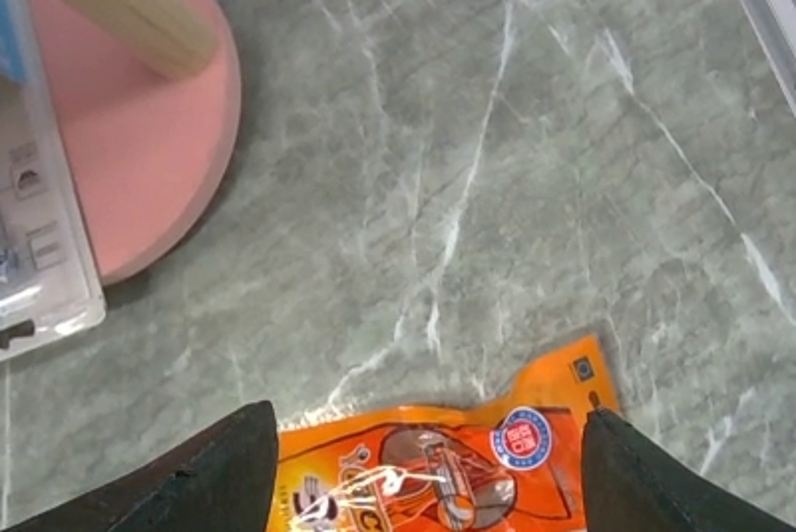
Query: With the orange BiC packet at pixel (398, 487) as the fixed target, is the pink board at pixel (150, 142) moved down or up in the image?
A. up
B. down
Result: B. down
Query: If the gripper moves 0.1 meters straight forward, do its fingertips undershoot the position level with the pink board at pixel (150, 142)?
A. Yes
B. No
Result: A. Yes
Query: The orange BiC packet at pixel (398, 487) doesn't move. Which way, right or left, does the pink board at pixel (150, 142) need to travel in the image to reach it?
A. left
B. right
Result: B. right
